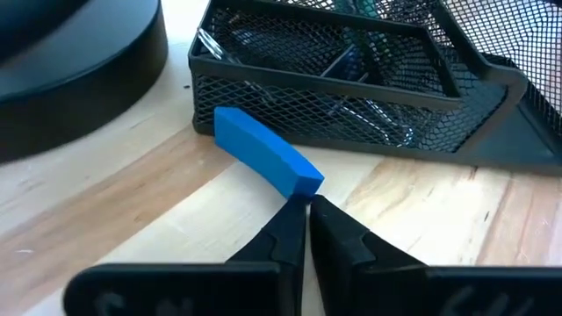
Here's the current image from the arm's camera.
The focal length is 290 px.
(1) Estimate the camera's range to the small blue block located at x=301, y=183. (Unit: inches) Roughly is fine.
Solution: Around 4 in
